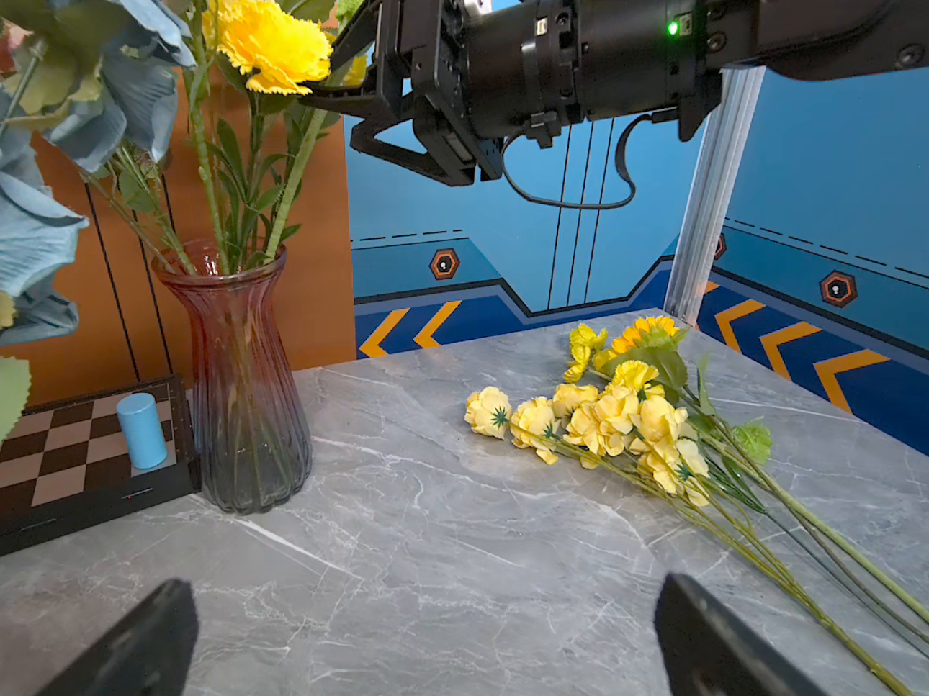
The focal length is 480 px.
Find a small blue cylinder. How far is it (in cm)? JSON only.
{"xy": [138, 416], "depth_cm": 41.2}
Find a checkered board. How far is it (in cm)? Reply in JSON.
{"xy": [57, 478], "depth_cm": 41.9}
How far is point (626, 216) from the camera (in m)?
0.77
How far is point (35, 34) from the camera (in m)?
0.17
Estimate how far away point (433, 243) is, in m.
0.67
